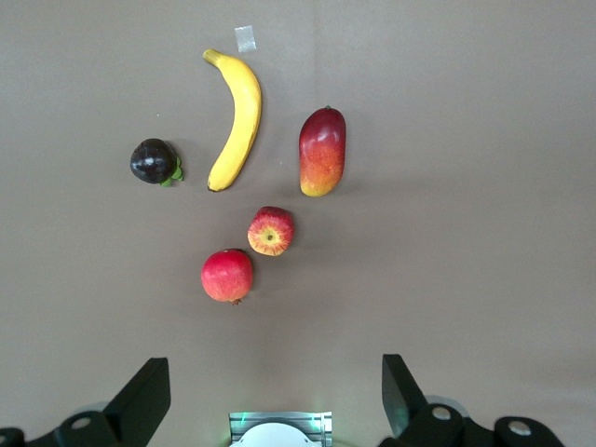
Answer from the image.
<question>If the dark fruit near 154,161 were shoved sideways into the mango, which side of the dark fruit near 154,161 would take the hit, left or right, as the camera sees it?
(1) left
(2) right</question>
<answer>(2)</answer>
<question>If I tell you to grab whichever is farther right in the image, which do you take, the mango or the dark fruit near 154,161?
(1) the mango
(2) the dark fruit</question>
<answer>(1)</answer>
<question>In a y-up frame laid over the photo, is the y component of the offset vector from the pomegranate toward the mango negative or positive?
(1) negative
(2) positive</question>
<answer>(2)</answer>
